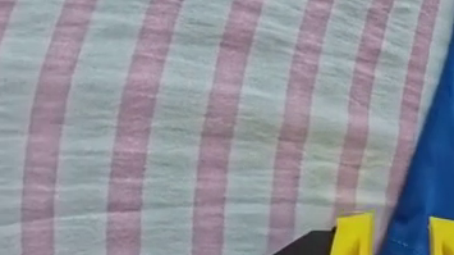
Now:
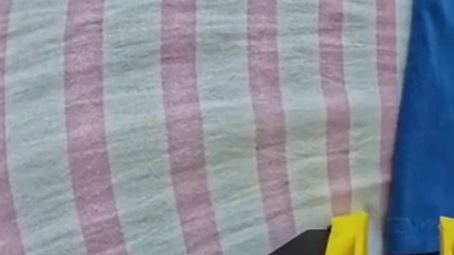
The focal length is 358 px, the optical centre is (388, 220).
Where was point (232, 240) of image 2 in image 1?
[235, 209]
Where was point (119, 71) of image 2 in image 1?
[184, 41]
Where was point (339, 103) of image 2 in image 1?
[360, 123]
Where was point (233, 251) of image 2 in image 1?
[234, 219]
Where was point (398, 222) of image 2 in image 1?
[396, 244]
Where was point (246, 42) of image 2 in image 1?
[293, 51]
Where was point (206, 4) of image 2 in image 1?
[269, 11]
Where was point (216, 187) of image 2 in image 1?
[235, 160]
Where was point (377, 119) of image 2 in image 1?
[392, 147]
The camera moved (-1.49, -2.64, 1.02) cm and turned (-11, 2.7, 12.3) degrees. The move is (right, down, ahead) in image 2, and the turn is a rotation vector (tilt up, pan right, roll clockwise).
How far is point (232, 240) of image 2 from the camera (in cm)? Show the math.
In image 1: (235, 209)
Lens distortion: too large to triangulate
Depth ≈ 14.0 cm
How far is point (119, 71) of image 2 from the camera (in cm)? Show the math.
In image 1: (184, 41)
Lens distortion: too large to triangulate
Depth ≈ 10.0 cm
